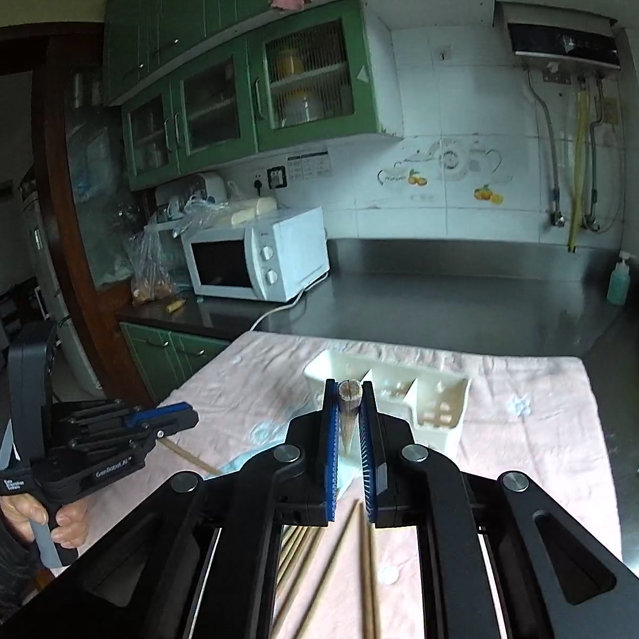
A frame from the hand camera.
From the image, the width of the microwave is estimated at 25.6 centimetres.
As for the white divided utensil basket and the pink cloth at column 254, row 382, the farther away is the pink cloth.
Measured from the camera, the microwave is 93.9 centimetres away.
